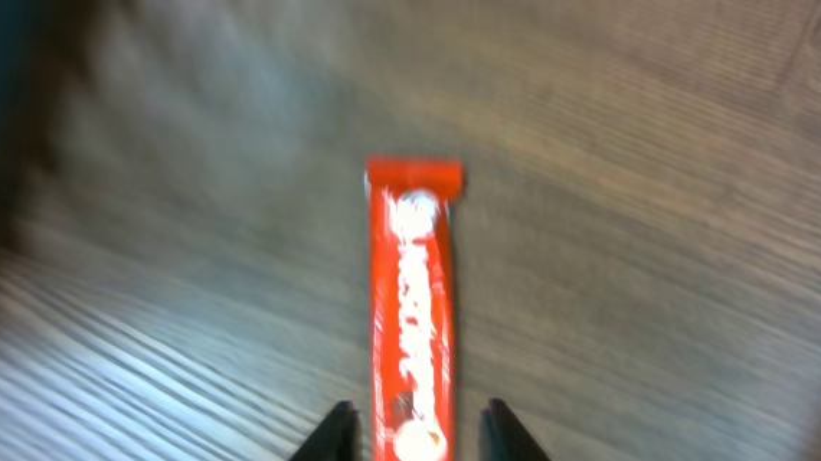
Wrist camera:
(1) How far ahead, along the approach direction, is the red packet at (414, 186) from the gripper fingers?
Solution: 9.9 centimeters
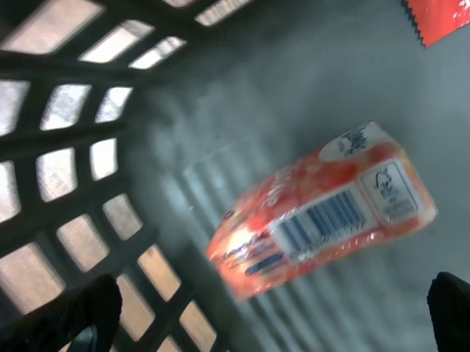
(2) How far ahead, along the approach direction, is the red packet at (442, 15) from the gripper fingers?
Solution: 6.2 centimeters
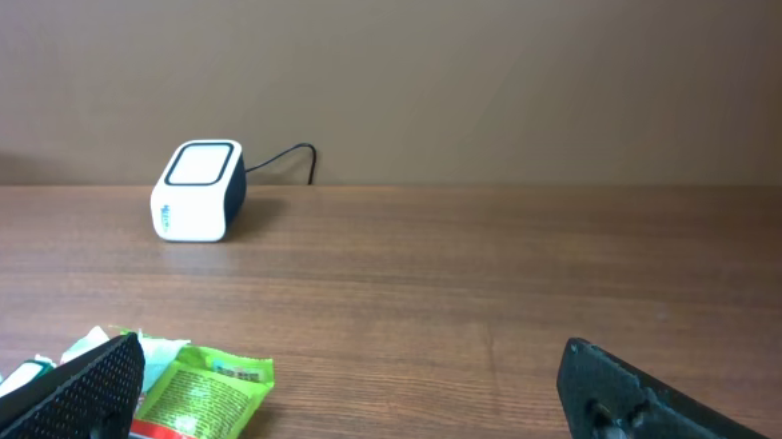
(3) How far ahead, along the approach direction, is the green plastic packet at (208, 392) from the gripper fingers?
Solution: 11.9 centimeters
